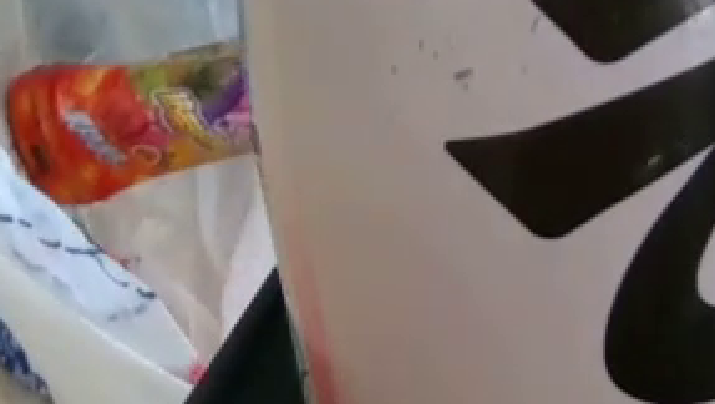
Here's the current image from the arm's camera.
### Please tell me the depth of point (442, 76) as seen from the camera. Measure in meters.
0.064 meters

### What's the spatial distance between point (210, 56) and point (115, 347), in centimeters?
15.7 centimeters

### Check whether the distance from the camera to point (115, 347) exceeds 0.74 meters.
No

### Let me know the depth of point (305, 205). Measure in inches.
2.9 inches

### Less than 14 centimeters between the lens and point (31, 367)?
No

